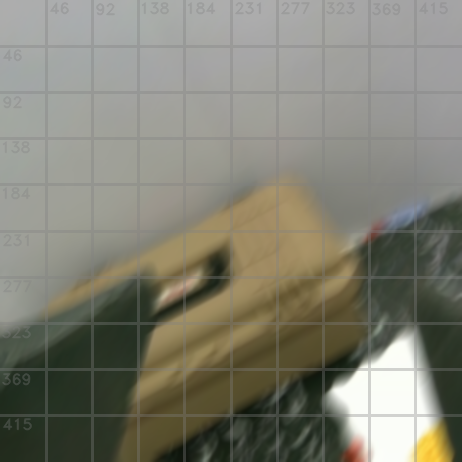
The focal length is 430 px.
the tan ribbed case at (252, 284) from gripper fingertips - 377 millimeters
